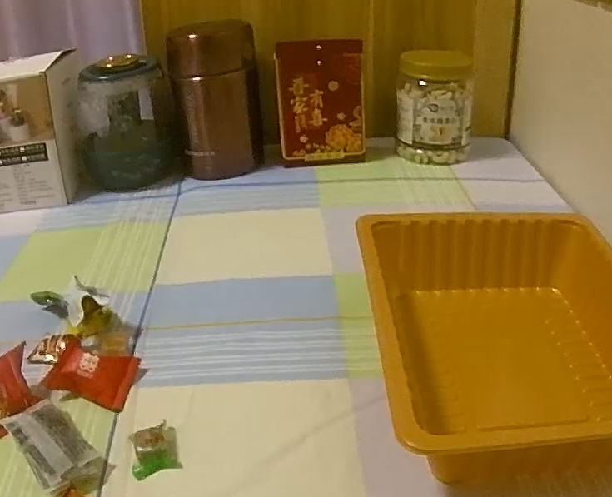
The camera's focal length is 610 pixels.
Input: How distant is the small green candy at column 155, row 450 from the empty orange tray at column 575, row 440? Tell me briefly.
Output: That's roughly 25.5 centimetres.
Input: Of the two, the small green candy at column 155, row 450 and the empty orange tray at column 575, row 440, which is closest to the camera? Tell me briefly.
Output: It looks like the empty orange tray is nearer.
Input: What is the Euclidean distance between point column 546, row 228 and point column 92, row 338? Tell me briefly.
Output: Close to 39.8 centimetres.
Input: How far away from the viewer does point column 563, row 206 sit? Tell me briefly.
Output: It's 66.5 centimetres away.
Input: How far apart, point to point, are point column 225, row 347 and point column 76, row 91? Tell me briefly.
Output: Close to 47.9 centimetres.
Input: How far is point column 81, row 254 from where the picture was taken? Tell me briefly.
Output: Its depth is about 64.5 centimetres.
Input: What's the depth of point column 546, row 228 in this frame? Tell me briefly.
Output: I'd say 51.8 centimetres.
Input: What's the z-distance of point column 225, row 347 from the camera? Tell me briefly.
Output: I'd say 47.4 centimetres.
